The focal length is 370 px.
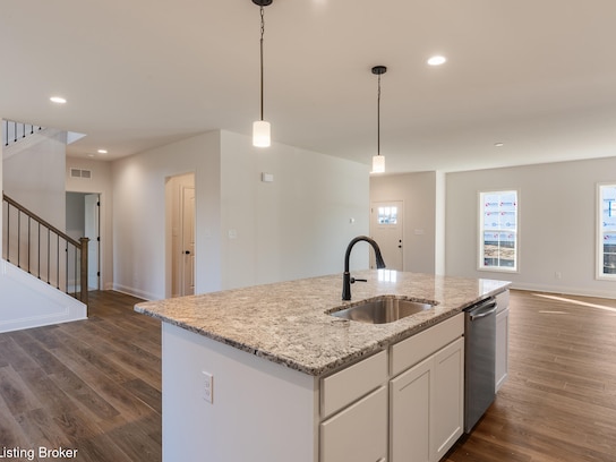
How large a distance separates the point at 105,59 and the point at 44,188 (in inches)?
159

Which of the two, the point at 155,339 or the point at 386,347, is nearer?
the point at 386,347

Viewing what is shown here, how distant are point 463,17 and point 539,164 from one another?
605cm

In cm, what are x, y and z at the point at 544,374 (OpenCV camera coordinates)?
(205, 125, 319)

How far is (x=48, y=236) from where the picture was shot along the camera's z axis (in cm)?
584

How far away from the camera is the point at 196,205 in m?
5.12

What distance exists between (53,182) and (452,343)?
252 inches

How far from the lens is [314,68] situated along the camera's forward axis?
9.80ft

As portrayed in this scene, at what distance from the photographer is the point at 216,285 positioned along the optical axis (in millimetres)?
4848

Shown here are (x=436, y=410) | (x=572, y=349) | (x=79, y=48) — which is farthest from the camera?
(x=572, y=349)

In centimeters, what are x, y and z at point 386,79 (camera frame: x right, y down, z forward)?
(68, -131, 321)

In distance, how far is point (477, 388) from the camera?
2.27 metres

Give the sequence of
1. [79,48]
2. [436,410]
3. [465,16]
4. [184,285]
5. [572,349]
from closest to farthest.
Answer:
[436,410] < [465,16] < [79,48] < [572,349] < [184,285]

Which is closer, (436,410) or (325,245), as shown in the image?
(436,410)

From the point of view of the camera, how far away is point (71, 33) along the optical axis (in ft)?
8.19

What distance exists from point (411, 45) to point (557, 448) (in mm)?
2723

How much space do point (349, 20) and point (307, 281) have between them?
70.3 inches

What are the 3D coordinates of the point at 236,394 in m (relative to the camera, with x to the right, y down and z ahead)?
(-0.28, 0.64, 1.44)

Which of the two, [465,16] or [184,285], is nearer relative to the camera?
[465,16]

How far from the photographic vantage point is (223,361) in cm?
150

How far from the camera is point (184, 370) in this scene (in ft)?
5.59

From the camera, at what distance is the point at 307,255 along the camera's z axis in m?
6.11

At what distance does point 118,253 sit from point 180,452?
612 cm
